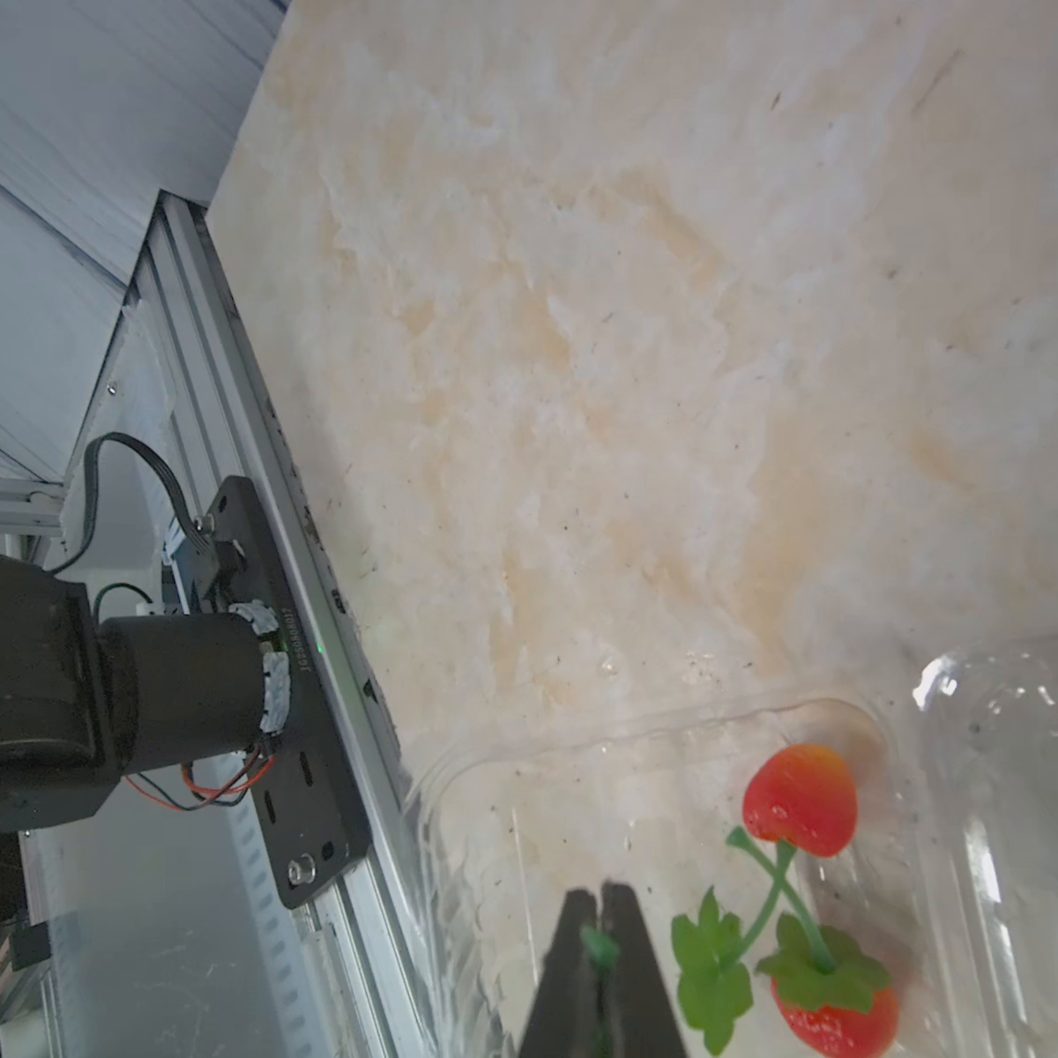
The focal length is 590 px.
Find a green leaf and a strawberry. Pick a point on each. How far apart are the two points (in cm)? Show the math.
Green leaf: pixel (811, 986), depth ≈ 13.3 cm
Strawberry: pixel (800, 799), depth ≈ 13.1 cm
Offset in the image plane ≈ 4.0 cm
Depth offset = 13.3 - 13.1 = 0.2 cm
Total distance = sqrt(offset in the image plane^2 + depth offset^2) = sqrt(4.0^2 + 0.2^2) = 4.0 cm
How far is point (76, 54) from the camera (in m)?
0.309
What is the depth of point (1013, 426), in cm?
12.6
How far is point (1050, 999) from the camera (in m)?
0.121
